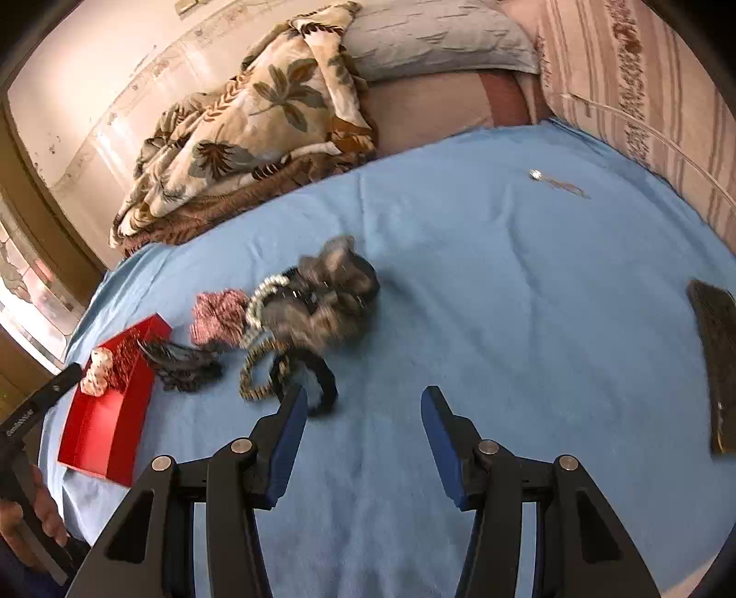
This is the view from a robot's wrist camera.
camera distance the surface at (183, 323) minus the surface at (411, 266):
79 millimetres
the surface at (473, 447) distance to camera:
74 millimetres
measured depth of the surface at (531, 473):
64 millimetres
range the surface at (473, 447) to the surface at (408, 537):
92 millimetres
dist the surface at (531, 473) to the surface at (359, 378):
144 millimetres
